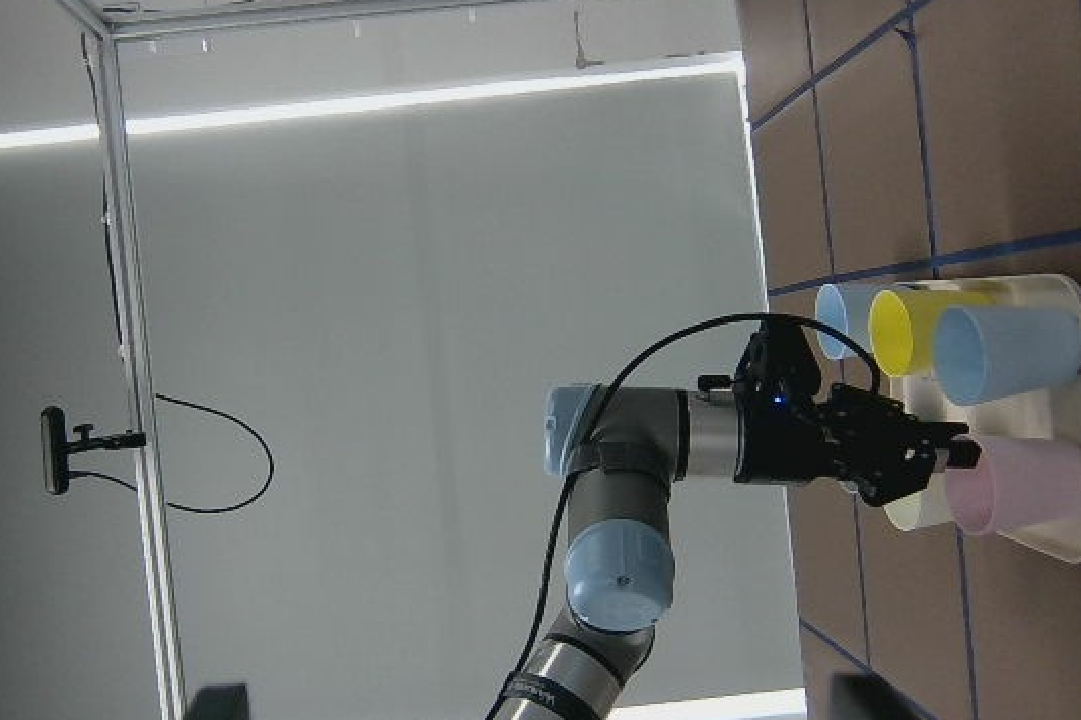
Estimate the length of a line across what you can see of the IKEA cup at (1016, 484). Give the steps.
Physical span ≈ 6.9 cm
Opposite edges: (1016, 439), (1016, 528)
Apparent span = 528 − 439 = 89 px
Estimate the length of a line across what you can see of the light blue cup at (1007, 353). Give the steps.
Physical span ≈ 6.5 cm
Opposite edges: (1007, 307), (1007, 394)
Apparent span = 394 − 307 = 87 px
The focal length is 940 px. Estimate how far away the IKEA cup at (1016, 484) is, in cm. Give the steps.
Distance from the camera = focal length × physical span ÷ apparent span = 940 × 6.9 ÷ 89 = 72.9 cm
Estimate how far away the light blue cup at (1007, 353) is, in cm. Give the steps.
Distance from the camera = focal length × physical span ÷ apparent span = 940 × 6.5 ÷ 87 = 70.2 cm
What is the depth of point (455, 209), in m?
2.34
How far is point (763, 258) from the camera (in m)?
1.36
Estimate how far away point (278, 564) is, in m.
2.36
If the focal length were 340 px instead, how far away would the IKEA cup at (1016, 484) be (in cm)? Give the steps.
Distance from the camera = focal length × physical span ÷ apparent span = 340 × 6.9 ÷ 89 = 26.4 cm
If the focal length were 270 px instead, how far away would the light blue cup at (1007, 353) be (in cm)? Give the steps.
Distance from the camera = focal length × physical span ÷ apparent span = 270 × 6.5 ÷ 87 = 20.2 cm
